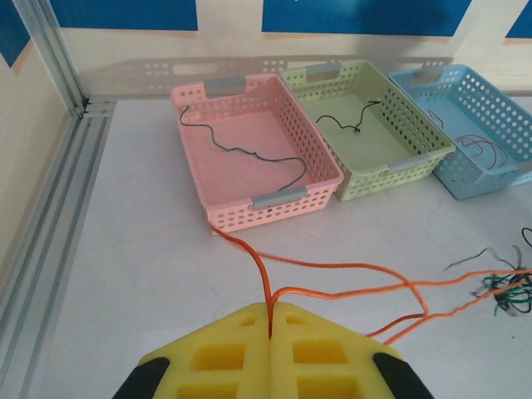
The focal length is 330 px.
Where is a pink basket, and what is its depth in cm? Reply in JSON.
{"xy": [252, 112], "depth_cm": 67.3}
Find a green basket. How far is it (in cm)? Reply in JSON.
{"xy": [397, 147], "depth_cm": 64.2}
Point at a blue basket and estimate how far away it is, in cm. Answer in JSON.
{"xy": [488, 128], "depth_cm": 68.6}
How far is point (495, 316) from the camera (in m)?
0.446
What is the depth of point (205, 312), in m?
0.421
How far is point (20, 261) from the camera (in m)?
0.463
